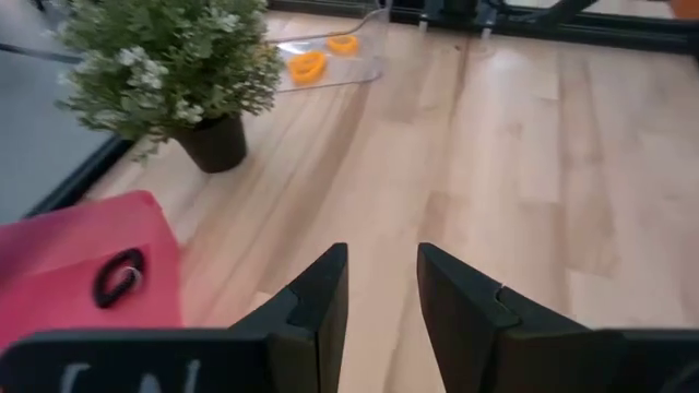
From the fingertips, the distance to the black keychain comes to 34.1 cm.
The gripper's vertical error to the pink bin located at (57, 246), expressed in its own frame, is 10.2 cm down.
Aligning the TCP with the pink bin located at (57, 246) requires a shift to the left.
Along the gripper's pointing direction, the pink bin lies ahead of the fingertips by 20.5 cm.
